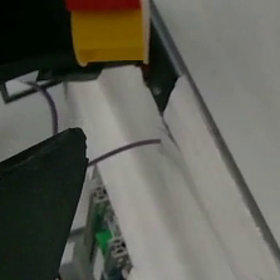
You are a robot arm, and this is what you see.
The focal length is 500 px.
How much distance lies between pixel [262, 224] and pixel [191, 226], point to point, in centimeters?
It's about 20.3cm.
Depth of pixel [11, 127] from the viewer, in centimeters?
Roughly 279.0cm.
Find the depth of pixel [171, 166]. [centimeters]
69.4cm from the camera.
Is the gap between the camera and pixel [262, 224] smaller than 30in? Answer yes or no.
Yes
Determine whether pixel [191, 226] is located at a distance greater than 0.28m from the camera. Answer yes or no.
Yes
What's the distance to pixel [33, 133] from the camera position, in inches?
108.7in.
